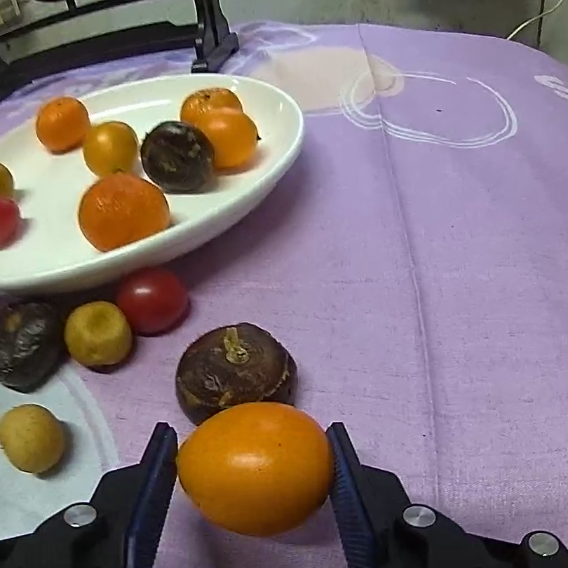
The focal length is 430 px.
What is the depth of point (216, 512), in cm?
10.0
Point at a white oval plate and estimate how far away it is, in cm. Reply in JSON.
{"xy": [25, 275], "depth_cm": 16.2}
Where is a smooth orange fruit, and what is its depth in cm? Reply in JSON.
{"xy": [254, 468], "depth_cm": 9.6}
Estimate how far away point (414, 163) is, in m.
0.24
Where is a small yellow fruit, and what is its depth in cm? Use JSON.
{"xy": [32, 438], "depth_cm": 13.5}
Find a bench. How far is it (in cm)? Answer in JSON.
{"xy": [530, 303], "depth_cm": 16.5}
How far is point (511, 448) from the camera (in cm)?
12.8
